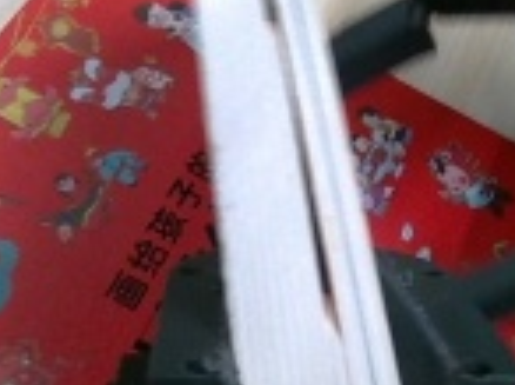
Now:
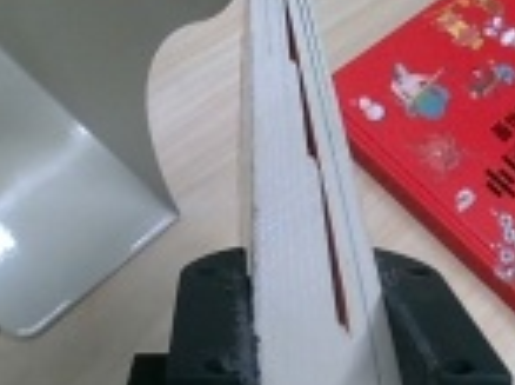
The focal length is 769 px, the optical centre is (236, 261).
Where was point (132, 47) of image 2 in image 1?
out of view
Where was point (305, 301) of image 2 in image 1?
moved
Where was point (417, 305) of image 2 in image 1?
on the gripper
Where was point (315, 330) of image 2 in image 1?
moved
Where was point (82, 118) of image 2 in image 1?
out of view
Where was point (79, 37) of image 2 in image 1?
out of view
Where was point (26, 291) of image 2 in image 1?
out of view
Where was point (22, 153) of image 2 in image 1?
out of view
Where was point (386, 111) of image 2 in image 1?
out of view
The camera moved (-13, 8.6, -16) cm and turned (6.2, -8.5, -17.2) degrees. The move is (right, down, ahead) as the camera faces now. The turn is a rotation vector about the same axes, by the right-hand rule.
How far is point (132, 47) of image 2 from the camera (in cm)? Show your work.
Match in image 1: out of view, so can't triangulate
Estimated depth: about 26.5 cm
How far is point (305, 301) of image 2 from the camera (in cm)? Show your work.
Match in image 1: it moved, so can't triangulate
Estimated depth: about 9.6 cm
